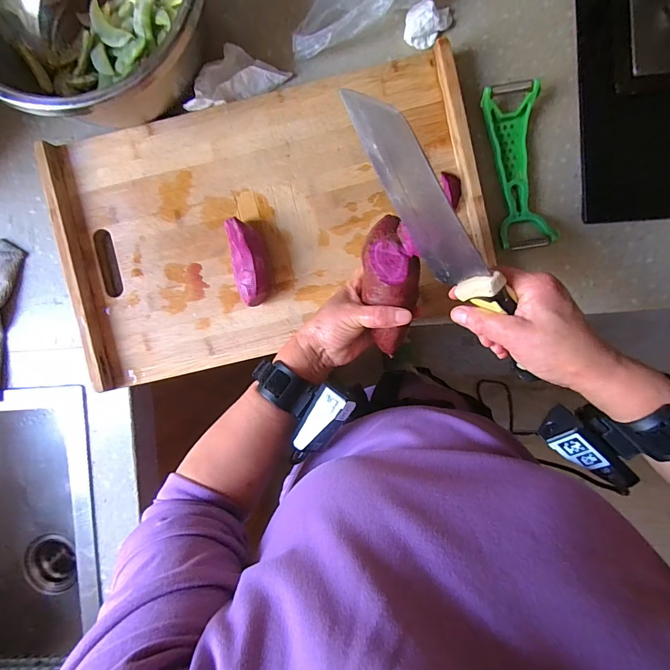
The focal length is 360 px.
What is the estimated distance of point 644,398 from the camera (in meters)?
0.228

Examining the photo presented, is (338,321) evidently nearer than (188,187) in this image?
Yes

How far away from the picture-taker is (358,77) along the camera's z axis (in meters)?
0.418

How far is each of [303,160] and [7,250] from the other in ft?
1.271

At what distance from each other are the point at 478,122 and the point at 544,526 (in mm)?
433

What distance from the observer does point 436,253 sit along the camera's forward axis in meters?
0.288

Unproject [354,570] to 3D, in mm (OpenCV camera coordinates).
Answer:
(10, 121, 182)

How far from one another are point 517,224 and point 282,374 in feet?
1.080

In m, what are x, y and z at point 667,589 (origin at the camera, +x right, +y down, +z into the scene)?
(0.176, 0.135, 0.189)

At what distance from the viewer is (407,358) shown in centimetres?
122.2

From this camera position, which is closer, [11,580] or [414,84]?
[414,84]

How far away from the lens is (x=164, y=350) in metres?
0.429

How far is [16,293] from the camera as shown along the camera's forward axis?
0.454 metres

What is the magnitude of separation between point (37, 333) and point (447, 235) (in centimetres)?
51.0

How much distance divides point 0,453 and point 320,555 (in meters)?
0.813

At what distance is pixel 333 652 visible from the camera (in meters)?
0.148

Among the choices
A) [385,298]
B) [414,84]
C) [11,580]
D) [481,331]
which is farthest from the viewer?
[11,580]

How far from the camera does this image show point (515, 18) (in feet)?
1.416

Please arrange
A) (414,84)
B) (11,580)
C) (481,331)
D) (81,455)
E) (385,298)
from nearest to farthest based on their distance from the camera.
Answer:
1. (481,331)
2. (385,298)
3. (414,84)
4. (81,455)
5. (11,580)

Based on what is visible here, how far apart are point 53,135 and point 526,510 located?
2.080 ft

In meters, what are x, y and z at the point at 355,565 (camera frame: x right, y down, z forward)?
(0.011, 0.120, 0.185)

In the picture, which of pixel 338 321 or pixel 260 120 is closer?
pixel 338 321

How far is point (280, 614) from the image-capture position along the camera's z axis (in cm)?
17.4
